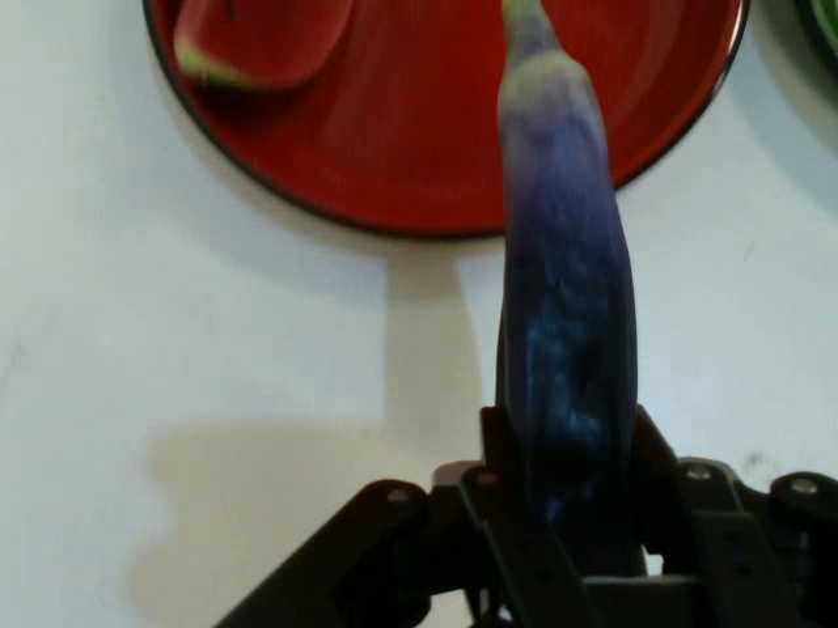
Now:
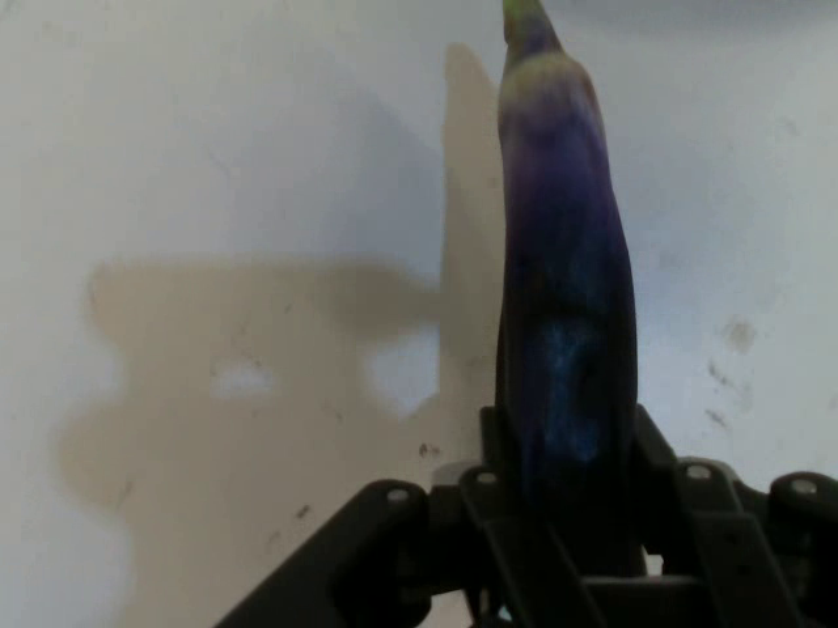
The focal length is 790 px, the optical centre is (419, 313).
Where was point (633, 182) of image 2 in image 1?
[468, 407]
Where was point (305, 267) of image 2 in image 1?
[250, 544]
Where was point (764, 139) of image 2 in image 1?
hidden
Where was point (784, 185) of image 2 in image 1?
hidden
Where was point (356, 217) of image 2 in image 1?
[277, 495]
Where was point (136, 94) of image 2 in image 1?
[96, 455]
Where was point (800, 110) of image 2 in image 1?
hidden
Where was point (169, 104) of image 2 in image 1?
[121, 455]
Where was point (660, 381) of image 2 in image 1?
hidden
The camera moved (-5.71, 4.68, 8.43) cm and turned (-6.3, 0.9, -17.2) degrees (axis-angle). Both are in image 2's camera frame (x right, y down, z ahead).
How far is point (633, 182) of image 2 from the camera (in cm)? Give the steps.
In image 1: (468, 407)
Lens distortion: small
Corrected for the turn = (468, 407) rotated by (6.3, -0.9, 17.2) degrees = (439, 329)
Disparity in x = 439 − 633 = -194 px
Pixels from centre = 439 − 419 = 20 px
Depth = (focal length × move right − pixels from centre × move ahead) / disparity = (790 × (-5.71) − 20 × 8.43) / (-194) = (-4510.9 − 168.6) / (-194) = -4679.5 / (-194) = 24.1 cm
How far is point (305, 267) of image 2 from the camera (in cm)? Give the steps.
In image 1: (250, 544)
Lens distortion: small
Corrected for the turn = (250, 544) rotated by (6.3, -0.9, 17.2) degrees = (194, 394)
Disparity in y = 394 − 267 = 127 px
Pixels from centre = 394 − 313 = 81 px
Depth = (focal length × move down − pixels from centre × move ahead) / disparity = (790 × 4.68 − 81 × 8.43) / 127 = (3697.2 − 682.83) / 127 = 3014.37 / 127 = 23.7 cm
